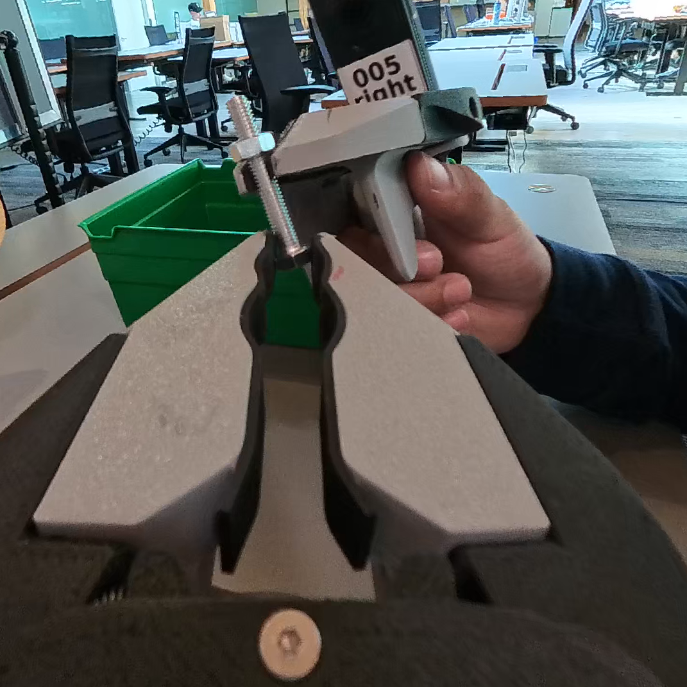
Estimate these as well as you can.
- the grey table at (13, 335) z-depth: 43.8 cm.
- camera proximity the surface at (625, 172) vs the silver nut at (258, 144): The silver nut at (258, 144).
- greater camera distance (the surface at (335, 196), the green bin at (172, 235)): The green bin at (172, 235).
